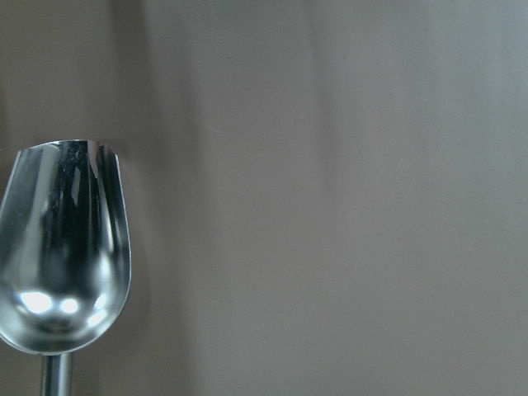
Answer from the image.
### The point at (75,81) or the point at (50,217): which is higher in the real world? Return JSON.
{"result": "point at (50,217)"}

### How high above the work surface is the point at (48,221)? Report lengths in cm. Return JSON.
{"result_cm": 2.8}

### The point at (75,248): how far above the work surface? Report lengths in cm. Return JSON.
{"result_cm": 3.0}

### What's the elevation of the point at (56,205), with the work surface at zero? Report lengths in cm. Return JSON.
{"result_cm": 2.6}

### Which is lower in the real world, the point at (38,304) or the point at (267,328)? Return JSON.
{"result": "point at (267,328)"}

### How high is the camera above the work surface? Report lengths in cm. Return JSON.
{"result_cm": 29.3}

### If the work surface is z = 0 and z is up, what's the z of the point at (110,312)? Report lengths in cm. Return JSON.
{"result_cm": 2.7}

